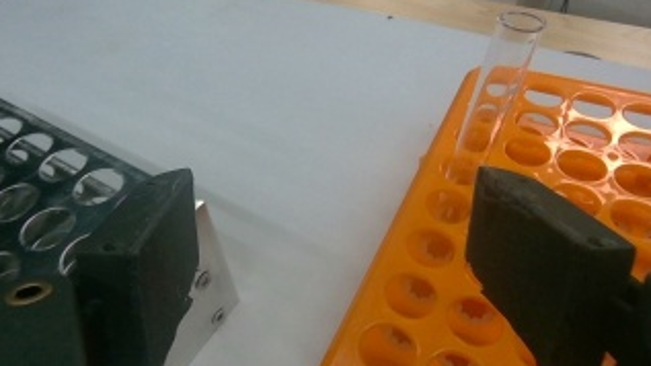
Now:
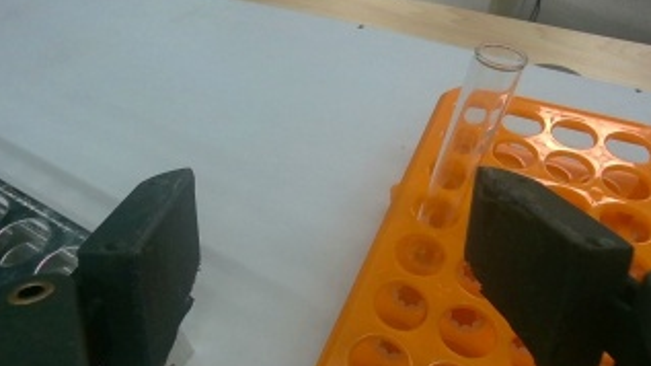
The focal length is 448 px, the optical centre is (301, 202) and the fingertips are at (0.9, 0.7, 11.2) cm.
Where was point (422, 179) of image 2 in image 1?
[447, 148]
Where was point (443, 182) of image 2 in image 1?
[468, 147]
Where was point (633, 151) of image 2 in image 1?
out of view
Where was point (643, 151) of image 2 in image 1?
out of view
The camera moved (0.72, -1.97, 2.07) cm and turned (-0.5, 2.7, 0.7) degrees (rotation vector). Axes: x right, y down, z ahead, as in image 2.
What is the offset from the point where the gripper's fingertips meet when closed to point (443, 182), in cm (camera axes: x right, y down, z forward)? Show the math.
In image 1: (468, 147)
Lens distortion: small
With the camera's turn undone = (468, 147) rotated by (0.5, -2.7, -0.7) degrees = (444, 142)
Shift in y = 142 − 182 = -40 px
Pixels from centre = 142 − 202 = -60 px
Depth = (focal length × move down − pixels from centre × move ahead) / shift = (448 × (-1.97) − (-60) × 2.07) / (-40) = (-882.56 − (-124.2)) / (-40) = -758.36 / (-40) = 19.0 cm
Right of the camera = (x − centre x) × depth / focal length = (443 − 301) × 19.0 / 448 = 6.0 cm
Down from the camera = (y − centre y) × depth / focal length = (182 − 202) × 19.0 / 448 = -0.8 cm
Offset = (right, down, depth) − fingertips = (6.0, -0.8, 19.0) − (0.9, 0.7, 11.2) = (5.1, -1.5, 7.8) cm
Would the fingertips close on that exact spot? no
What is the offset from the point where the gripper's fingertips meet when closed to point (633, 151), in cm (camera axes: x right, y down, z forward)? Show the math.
In image 1: out of view, so can't triangulate
Depth ≈ 21.5 cm
Right of the camera ≈ 16.1 cm
Down from the camera ≈ -2.5 cm
Offset = (right, down, depth) − fingertips = (16.1, -2.5, 21.5) − (0.9, 0.7, 11.2) = (15.2, -3.2, 10.3) cm
Would the fingertips close on that exact spot? no
